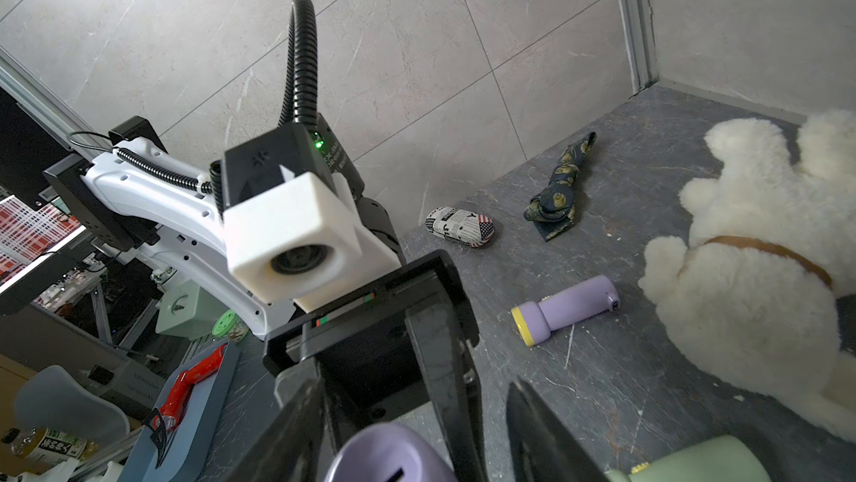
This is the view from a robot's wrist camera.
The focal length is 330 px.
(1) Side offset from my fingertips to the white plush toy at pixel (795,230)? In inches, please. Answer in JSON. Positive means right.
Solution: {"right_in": 12.1}
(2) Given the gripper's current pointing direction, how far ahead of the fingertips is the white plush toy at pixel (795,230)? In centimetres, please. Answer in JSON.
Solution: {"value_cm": 17.0}
